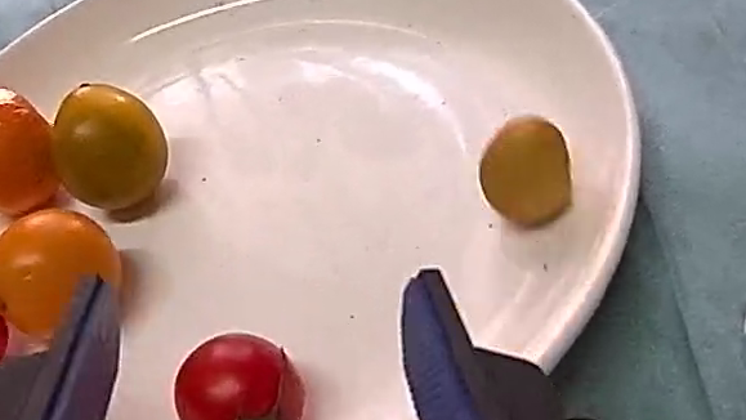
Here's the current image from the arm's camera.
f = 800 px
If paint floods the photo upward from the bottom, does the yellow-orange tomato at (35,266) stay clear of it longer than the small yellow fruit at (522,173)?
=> no
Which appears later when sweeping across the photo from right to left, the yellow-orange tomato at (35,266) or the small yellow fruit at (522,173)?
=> the yellow-orange tomato
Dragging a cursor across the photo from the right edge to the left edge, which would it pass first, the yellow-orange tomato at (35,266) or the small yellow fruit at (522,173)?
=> the small yellow fruit
